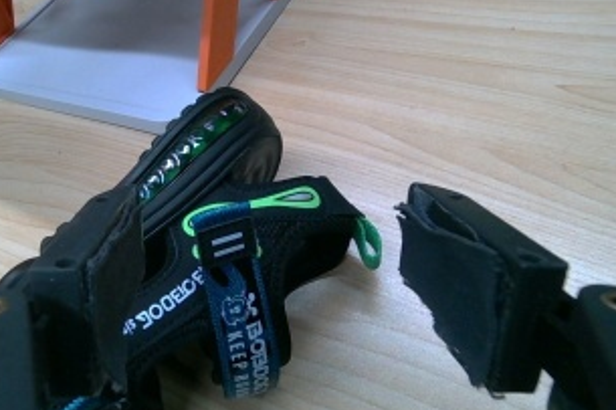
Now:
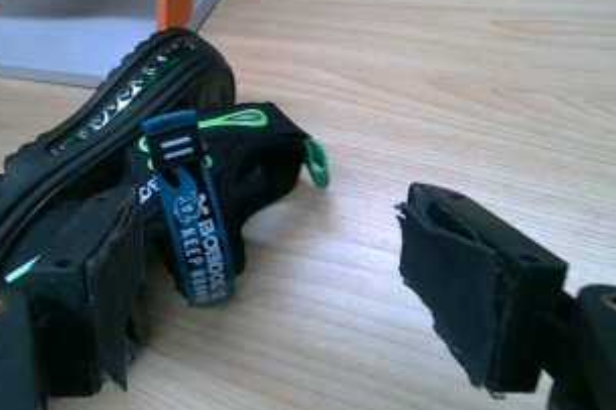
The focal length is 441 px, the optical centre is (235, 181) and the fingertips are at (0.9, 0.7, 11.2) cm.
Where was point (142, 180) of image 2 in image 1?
[186, 272]
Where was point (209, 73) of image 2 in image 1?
[257, 141]
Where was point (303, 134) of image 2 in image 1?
[357, 213]
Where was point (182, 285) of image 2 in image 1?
[226, 388]
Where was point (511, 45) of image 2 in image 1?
[582, 114]
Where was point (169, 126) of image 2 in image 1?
[221, 221]
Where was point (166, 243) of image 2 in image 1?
[211, 345]
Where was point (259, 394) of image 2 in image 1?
out of view
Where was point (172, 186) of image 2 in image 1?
[220, 285]
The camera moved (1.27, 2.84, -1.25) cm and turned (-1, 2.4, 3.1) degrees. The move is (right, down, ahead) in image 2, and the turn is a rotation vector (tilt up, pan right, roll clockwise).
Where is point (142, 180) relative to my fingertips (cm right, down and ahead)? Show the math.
Same point in image 1: (186, 272)
Lens distortion: small
Without the rotation = (186, 272) rotated by (1, -2.4, -3.1) degrees = (172, 267)
Shift in y = 267 - 180 = 87 px
Pixels from centre = 267 - 181 = 86 px
Depth = (focal length * move down - pixels from centre * move ahead) / shift = (441 * 2.84 - 86 * (-1.25)) / 87 = (1252.44 - (-107.5)) / 87 = 1359.94 / 87 = 15.6 cm
Right of the camera = (x - centre x) * depth / focal length = (142 - 235) * 15.6 / 441 = -3.3 cm
Down from the camera = (y - centre y) * depth / focal length = (180 - 181) * 15.6 / 441 = 0.0 cm
From the fingertips = (right, down, depth) - fingertips = (-3.3, 0.0, 15.6) - (0.9, 0.7, 11.2) = (-4.2, -0.7, 4.4) cm
Between the fingers? no
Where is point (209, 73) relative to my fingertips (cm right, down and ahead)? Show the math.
Same point in image 1: (257, 141)
Lens distortion: small
Without the rotation = (257, 141) rotated by (1, -2.4, -3.1) degrees = (236, 133)
Shift in y = 133 - 73 = 60 px
Pixels from centre = 133 - 181 = -48 px
Depth = (focal length * move down - pixels from centre * move ahead) / shift = (441 * 2.84 - (-48) * (-1.25)) / 60 = (1252.44 - 60) / 60 = 1192.44 / 60 = 19.9 cm
Right of the camera = (x - centre x) * depth / focal length = (209 - 235) * 19.9 / 441 = -1.2 cm
Down from the camera = (y - centre y) * depth / focal length = (73 - 181) * 19.9 / 441 = -4.9 cm
From the fingertips = (right, down, depth) - fingertips = (-1.2, -4.9, 19.9) - (0.9, 0.7, 11.2) = (-2.1, -5.6, 8.7) cm
Between the fingers? no
